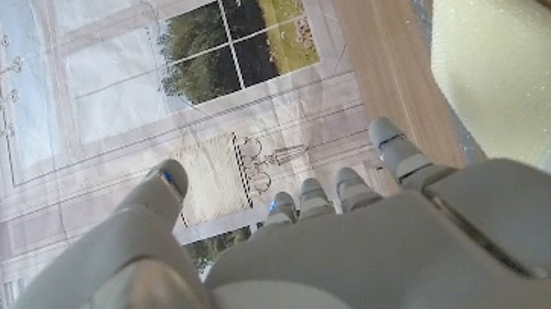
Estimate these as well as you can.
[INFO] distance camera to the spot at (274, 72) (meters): 0.531
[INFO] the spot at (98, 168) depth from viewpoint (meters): 0.530
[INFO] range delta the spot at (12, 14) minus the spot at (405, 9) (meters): 0.278
